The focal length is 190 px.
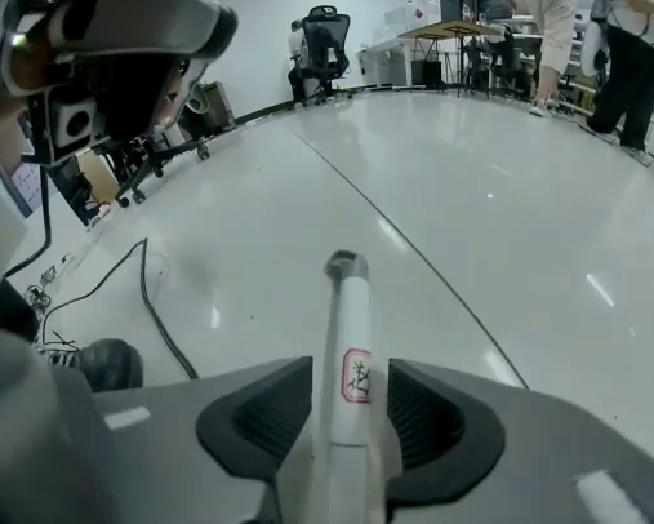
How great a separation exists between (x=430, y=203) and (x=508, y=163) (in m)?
0.226

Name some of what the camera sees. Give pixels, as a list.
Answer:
- broom (343, 307)

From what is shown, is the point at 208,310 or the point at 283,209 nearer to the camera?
the point at 208,310

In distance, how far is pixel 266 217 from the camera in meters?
0.264

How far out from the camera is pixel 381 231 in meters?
0.193

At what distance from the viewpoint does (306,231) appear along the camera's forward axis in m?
0.221

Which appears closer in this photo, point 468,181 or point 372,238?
point 372,238

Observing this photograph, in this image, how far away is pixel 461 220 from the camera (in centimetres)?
17.4

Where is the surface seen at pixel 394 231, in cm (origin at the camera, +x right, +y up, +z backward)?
(6.8, 3.1, -18.9)

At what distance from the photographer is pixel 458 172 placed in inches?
9.29

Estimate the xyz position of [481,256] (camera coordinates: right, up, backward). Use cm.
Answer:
(13.7, 0.6, -14.2)

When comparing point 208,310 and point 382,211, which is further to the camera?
point 382,211

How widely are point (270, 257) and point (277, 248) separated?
0.045 ft

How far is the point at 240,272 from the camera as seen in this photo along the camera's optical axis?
204mm

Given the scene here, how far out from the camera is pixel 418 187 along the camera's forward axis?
0.755 ft

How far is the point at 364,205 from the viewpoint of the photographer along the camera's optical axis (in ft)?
0.749
